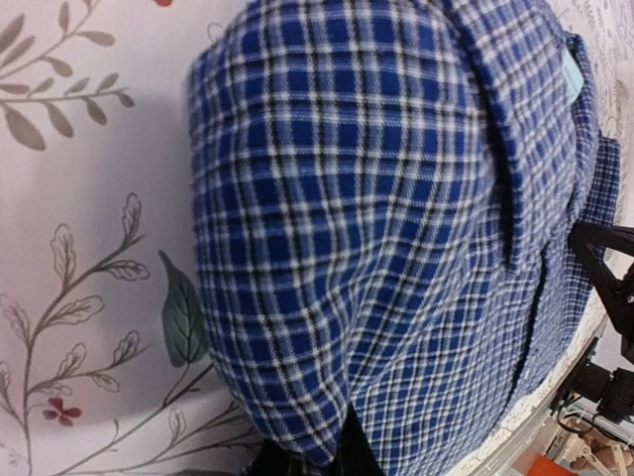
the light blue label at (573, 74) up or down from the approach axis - up
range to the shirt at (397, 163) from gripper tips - 7.4 cm
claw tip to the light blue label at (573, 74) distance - 15.4 cm
